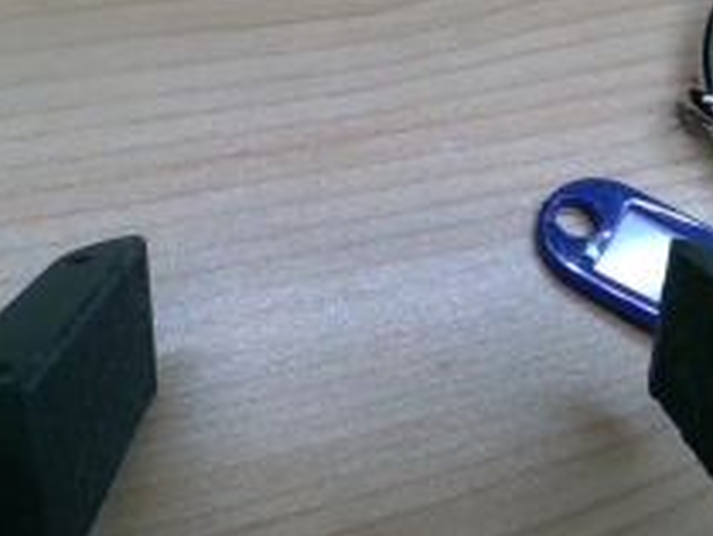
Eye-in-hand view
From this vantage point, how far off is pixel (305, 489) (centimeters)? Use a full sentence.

Along the camera's viewing axis, pixel (305, 489) is 10.4 centimeters out.

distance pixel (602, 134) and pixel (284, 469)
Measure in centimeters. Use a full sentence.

The distance separating pixel (602, 134) and pixel (284, 469) is roughly 8.2 centimeters.

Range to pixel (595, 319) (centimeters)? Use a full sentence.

The distance between the lens and pixel (595, 319) is 12.0 centimeters.

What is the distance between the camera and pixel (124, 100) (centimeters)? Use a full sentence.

In camera coordinates, pixel (124, 100) has a depth of 12.9 centimeters.

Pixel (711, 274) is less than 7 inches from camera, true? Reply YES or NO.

YES

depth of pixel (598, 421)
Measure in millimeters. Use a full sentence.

The range from the camera to pixel (598, 421) is 112 millimeters.

